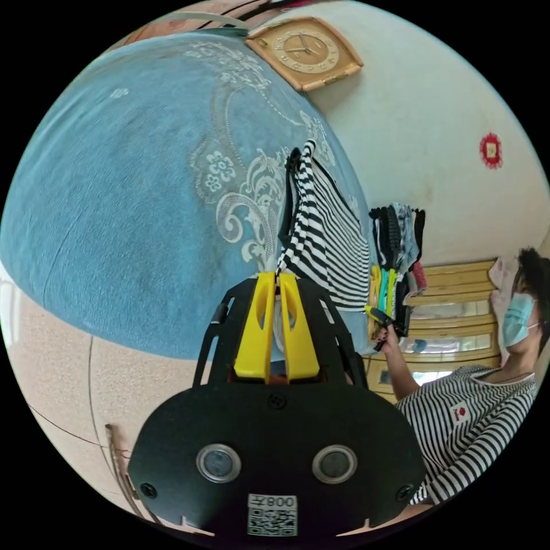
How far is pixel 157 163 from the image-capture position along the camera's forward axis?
0.328 feet

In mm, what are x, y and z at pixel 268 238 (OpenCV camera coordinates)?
(-15, -57, 213)

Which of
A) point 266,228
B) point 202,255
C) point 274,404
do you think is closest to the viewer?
point 274,404

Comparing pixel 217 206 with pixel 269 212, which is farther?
pixel 269 212

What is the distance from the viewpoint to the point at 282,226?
236 mm

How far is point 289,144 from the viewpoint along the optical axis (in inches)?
11.31

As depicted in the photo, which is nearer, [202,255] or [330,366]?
[330,366]

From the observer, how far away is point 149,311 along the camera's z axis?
0.100 metres

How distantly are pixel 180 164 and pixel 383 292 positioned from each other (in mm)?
911

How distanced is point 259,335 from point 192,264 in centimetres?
9.6

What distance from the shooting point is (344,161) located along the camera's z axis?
0.669 metres

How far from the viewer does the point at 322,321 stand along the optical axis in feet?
0.278

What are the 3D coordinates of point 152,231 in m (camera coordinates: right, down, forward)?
(-0.103, -0.040, 0.103)

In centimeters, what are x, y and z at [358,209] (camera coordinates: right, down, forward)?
(42.9, -38.7, 76.8)

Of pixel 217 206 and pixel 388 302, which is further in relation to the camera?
pixel 388 302

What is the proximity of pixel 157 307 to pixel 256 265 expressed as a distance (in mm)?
119

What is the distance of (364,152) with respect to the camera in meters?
0.699

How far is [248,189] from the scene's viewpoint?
190mm

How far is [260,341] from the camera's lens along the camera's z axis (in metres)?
0.074

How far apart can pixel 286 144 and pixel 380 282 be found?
786 millimetres

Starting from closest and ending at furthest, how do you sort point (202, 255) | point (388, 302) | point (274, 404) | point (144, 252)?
point (274, 404)
point (144, 252)
point (202, 255)
point (388, 302)

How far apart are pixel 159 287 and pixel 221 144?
0.189m

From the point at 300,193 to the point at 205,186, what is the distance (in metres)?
0.176
